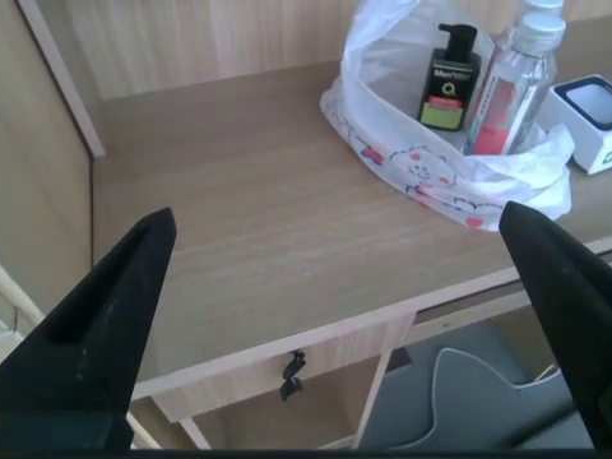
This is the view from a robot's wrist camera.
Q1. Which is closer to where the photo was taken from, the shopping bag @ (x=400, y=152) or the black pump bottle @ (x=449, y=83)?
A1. the shopping bag

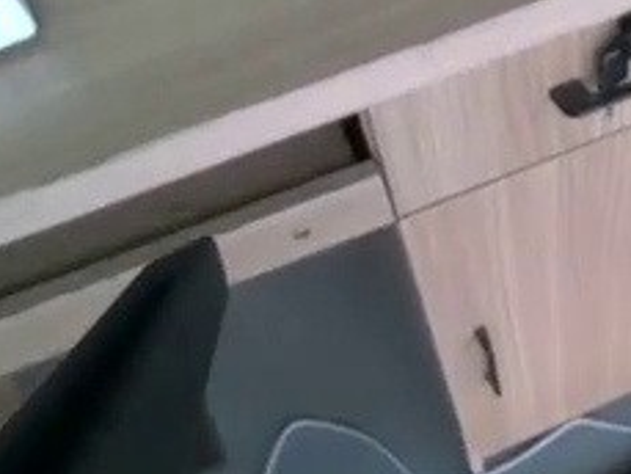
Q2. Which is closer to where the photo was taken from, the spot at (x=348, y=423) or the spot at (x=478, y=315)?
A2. the spot at (x=478, y=315)

